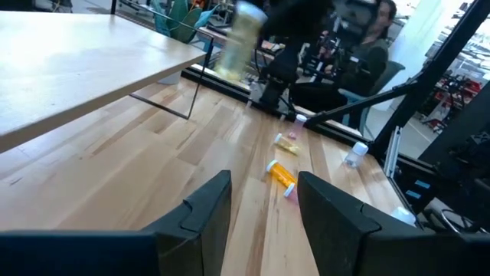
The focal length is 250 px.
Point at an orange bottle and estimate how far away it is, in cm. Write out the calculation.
Location: (274, 169)
Endpoints: (268, 165), (293, 190)
Apparent size = sqrt((293 - 268)^2 + (190 - 165)^2) = 35 px
Actual size: about 6.7 cm
Depth = focal length * actual size / apparent size = 250 * 6.7 / 35 = 47.9 cm
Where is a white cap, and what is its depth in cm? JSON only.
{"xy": [360, 149], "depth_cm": 61.6}
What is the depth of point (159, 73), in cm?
30.7
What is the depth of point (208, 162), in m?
0.435
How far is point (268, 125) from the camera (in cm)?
66.7
